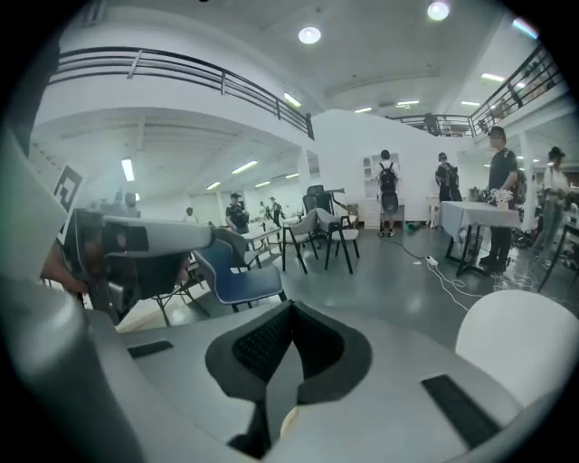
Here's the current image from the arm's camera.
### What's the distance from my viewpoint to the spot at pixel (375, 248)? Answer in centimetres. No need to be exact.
224cm

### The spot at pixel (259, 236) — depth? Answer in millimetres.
2404mm

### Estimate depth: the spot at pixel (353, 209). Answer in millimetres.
3523mm

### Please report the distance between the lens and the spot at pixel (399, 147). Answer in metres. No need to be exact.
2.85m

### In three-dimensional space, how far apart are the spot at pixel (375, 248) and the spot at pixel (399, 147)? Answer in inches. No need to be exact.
121in

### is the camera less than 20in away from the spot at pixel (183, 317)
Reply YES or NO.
NO

